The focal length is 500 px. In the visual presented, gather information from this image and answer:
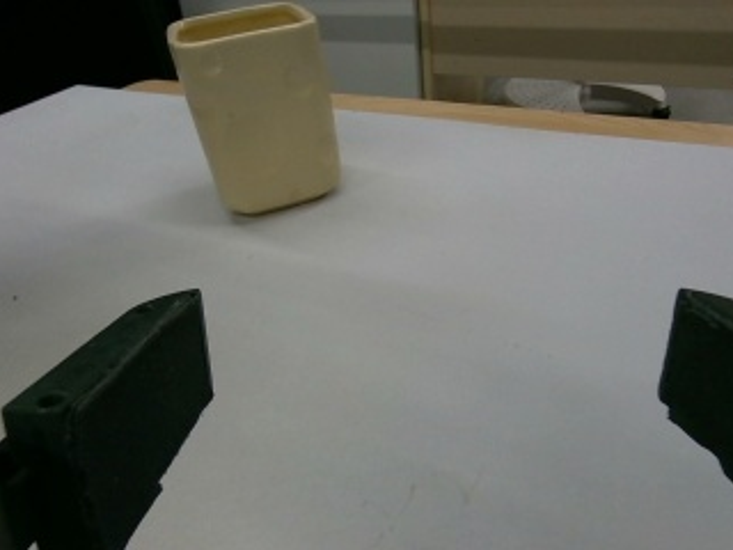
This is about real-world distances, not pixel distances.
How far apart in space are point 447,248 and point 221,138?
5.67 inches

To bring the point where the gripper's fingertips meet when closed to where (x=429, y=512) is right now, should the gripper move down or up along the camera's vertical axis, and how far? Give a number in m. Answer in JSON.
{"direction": "down", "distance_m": 0.072}

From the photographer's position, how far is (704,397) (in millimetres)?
80

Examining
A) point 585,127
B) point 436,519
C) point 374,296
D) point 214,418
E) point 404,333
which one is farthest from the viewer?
point 585,127

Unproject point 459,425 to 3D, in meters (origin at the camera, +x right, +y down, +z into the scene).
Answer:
(0.035, 0.057, 0.188)

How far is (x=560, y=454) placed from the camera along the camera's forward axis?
0.173 metres

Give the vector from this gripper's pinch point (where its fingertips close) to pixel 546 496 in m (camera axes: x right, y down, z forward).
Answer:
(0.045, 0.067, 0.050)

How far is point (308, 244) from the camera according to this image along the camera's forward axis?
298 millimetres

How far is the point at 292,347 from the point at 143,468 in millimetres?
160

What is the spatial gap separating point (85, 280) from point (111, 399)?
0.263m

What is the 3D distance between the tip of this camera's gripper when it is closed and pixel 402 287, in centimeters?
14.4

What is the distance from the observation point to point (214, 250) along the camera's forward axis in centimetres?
30.4

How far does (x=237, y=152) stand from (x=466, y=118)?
0.837 ft

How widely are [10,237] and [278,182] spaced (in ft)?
0.632

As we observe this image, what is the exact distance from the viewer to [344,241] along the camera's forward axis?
0.967 feet

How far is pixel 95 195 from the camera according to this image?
38.4cm

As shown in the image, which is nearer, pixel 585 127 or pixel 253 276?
pixel 253 276

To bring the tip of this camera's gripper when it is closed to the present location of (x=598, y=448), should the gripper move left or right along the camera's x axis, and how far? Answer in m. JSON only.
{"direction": "right", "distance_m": 0.069}

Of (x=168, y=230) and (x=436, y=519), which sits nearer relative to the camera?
(x=436, y=519)

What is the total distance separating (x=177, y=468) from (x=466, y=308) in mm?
140

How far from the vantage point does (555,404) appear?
0.189 meters

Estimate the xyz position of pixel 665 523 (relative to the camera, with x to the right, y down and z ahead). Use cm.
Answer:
(9.3, 7.8, 15.0)

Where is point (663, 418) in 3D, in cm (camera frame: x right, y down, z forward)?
(11.0, 5.3, 17.9)

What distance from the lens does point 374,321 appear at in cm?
23.8

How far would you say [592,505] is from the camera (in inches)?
6.20

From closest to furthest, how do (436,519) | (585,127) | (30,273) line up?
(436,519)
(30,273)
(585,127)

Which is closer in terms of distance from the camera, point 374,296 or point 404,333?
point 404,333
